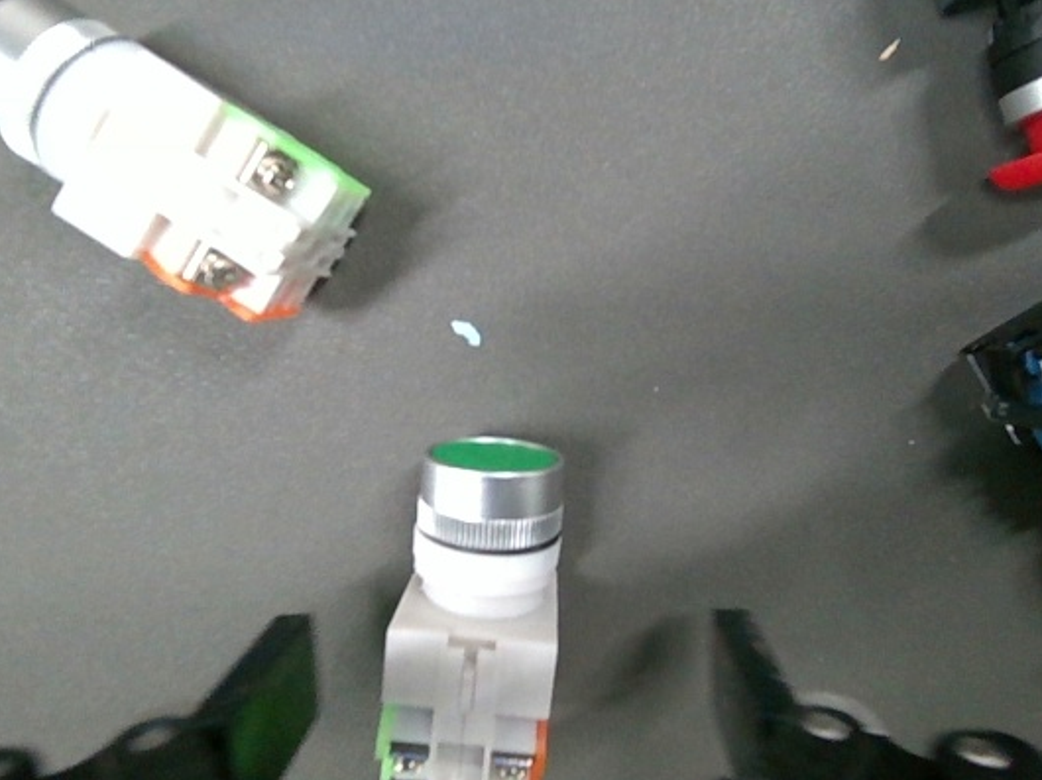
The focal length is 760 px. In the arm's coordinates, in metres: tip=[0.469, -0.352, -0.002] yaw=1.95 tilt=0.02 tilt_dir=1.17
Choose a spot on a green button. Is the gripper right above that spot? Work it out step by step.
Green button: pixel (476, 639)
Going straight down, the gripper lands at: (516, 669)
Offset right in the image ≈ -0.005 m
Offset up in the image ≈ 0.019 m
Image right, in the arm's axes = (cos(yaw), sin(yaw)) = (cos(1.95), sin(1.95)) = (-0.370, 0.929)
Image up, in the arm's axes = (-sin(yaw), cos(yaw)) = (-0.929, -0.370)
Move = offset right × image right + offset up × image up = -0.005 × (-0.370, 0.929) + 0.019 × (-0.929, -0.370) = (-0.016, -0.012) m
Goal = tip + move = (0.469, -0.352) + (-0.016, -0.012) = (0.453, -0.364) m
Length of the move = √((-0.016)² + (-0.012)²) = 0.02000 m
Lined up (within 0.02 m)? 0.02000 ≥ 0.02, so no
